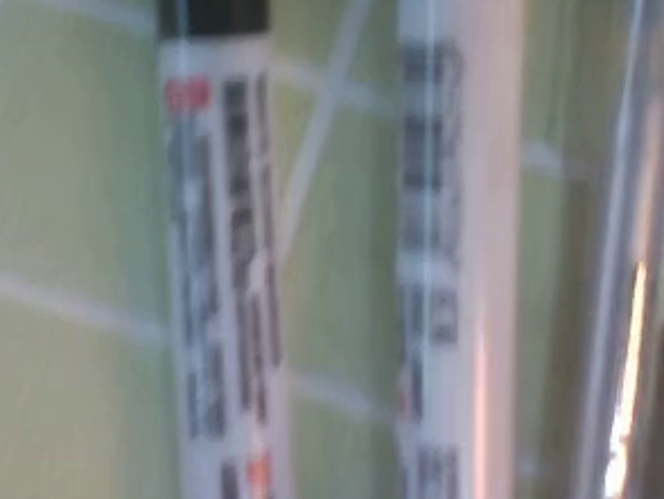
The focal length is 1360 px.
Tell me the distance from the viewpoint to the surface at (206, 226). -> about 17.7 cm
Of the surface at (525, 366) and the surface at (610, 398), which is a longer way from the camera? -> the surface at (525, 366)
Can you tell how far the surface at (5, 161) is from the camera? -> about 19.1 cm
